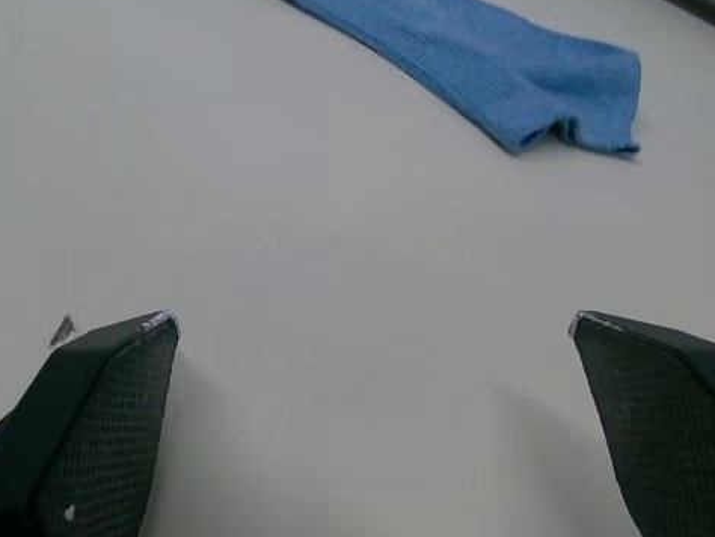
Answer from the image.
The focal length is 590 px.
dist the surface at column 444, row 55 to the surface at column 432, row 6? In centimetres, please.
about 4.2cm
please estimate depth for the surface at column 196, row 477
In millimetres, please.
about 100mm
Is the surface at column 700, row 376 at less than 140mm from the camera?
yes
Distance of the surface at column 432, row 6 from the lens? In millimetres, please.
about 266mm
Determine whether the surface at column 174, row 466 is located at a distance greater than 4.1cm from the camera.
yes
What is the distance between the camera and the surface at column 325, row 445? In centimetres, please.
about 11.2cm
